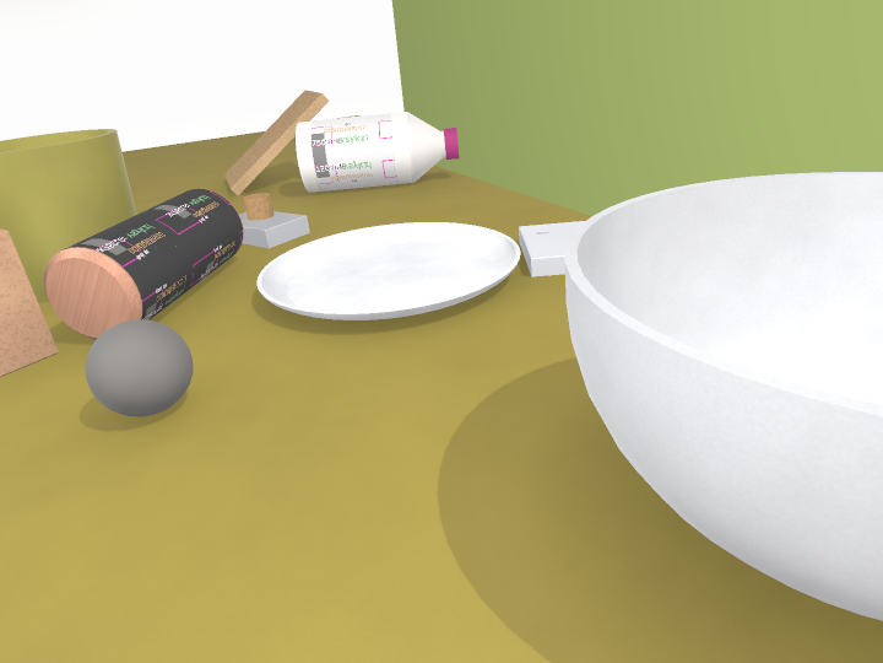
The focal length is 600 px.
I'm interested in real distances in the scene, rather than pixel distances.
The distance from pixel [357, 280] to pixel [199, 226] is 0.105 meters.
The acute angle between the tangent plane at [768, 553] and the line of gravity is 26 degrees.
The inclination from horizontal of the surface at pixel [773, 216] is 83 degrees.
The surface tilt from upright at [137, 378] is 13 degrees.
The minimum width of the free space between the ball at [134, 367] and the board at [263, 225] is 0.200 meters.
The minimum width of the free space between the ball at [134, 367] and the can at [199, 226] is 0.055 meters.
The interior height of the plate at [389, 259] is 0.010 meters.
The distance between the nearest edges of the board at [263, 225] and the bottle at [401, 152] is 0.088 meters.
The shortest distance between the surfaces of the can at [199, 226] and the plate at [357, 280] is 0.036 meters.
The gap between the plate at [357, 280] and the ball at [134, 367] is 0.062 meters.
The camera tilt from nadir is 64 degrees.
